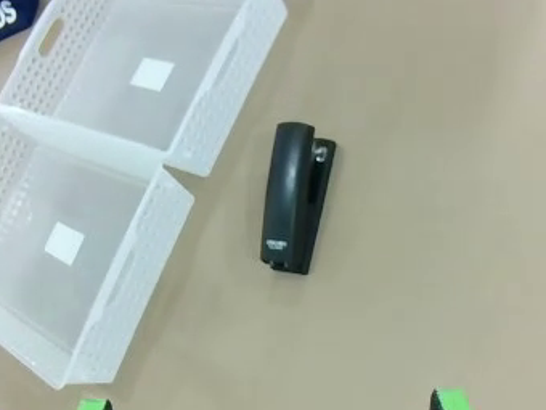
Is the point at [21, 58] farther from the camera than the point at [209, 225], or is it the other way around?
the point at [21, 58]
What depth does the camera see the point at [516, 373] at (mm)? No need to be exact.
377mm
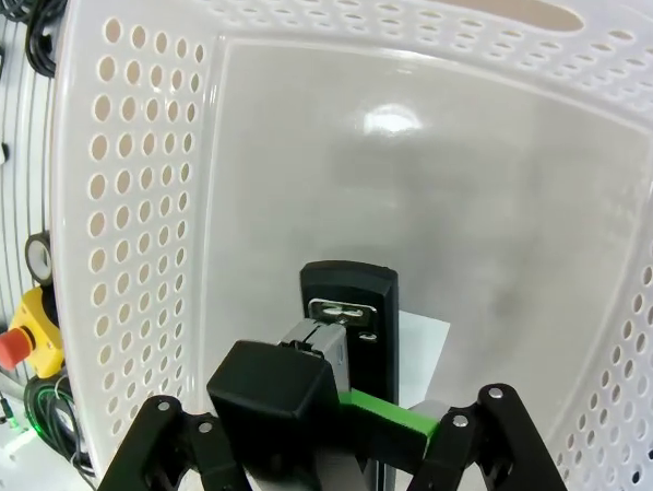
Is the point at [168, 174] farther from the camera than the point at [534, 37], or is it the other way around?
the point at [168, 174]
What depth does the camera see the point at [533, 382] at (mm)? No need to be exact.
154mm
